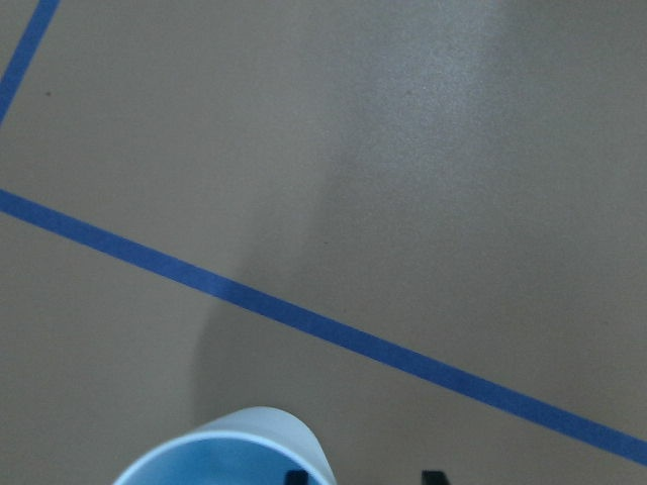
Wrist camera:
camera-to-surface at (523,108) distance: 22.2 centimetres
estimated depth of the surface at (342,158): 22.1 centimetres
the surface at (507,192) distance from lens: 21.8 centimetres
depth of the surface at (210,56): 22.6 centimetres
Distance (the surface at (523,108), the surface at (208,171)): 15.2 centimetres
viewer distance to the surface at (89,116): 22.4 centimetres
